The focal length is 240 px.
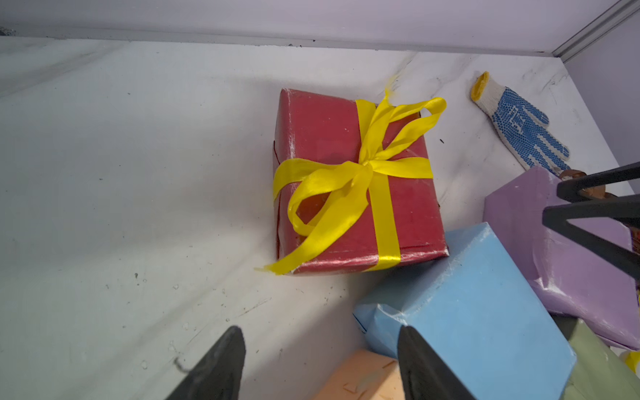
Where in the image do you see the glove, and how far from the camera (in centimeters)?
[518, 126], 39.0 centimeters

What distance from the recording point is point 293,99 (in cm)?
19.7

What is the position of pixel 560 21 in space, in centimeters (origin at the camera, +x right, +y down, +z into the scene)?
(48.0, -33.3, 47.8)

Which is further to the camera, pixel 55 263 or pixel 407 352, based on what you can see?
pixel 55 263

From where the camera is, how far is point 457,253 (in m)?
0.202

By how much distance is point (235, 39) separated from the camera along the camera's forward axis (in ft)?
0.995

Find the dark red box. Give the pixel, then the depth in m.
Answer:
[318,134], 0.194 m

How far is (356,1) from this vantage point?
0.323 m

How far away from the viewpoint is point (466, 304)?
7.33 inches

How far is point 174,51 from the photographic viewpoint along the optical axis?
26.4cm

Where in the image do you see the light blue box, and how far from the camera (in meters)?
[465, 311], 0.184 meters

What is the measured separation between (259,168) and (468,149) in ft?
0.985

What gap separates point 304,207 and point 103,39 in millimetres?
276

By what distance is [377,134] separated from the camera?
20.3 cm

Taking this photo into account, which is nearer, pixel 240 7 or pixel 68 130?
pixel 68 130

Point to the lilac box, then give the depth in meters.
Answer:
(511, 213), 0.284 meters

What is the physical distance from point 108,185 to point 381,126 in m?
0.235

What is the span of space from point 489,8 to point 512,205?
0.325 meters

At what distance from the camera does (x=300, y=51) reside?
31.5 centimetres

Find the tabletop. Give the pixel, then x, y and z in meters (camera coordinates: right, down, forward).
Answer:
(132, 175), at (-0.163, -0.020, 0.219)

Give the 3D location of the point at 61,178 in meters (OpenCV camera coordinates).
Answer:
(-0.209, -0.016, 0.203)

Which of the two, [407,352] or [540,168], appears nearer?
[407,352]
